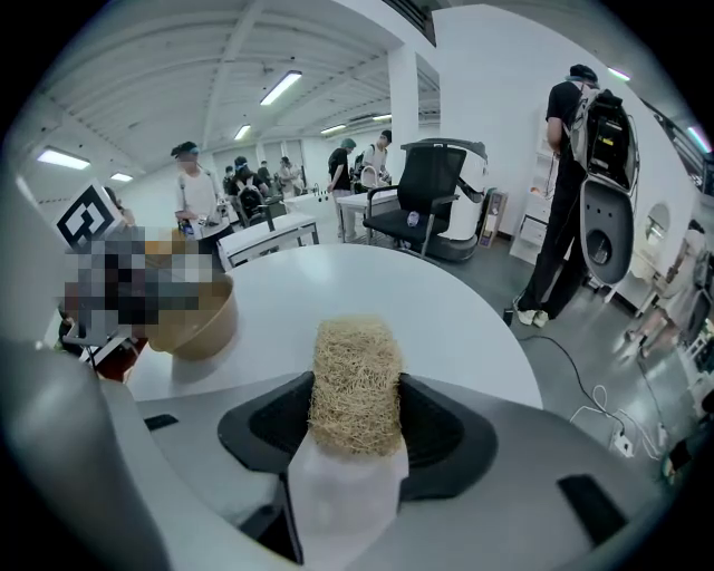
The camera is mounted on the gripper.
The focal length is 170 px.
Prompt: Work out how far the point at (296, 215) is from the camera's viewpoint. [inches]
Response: 50.3

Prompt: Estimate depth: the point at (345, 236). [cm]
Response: 221.3

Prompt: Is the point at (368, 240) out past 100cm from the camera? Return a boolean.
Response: True

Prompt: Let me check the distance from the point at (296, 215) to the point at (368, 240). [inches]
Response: 32.2

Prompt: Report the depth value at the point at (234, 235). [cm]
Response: 108.9

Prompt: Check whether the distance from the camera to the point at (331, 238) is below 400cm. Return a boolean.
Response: True

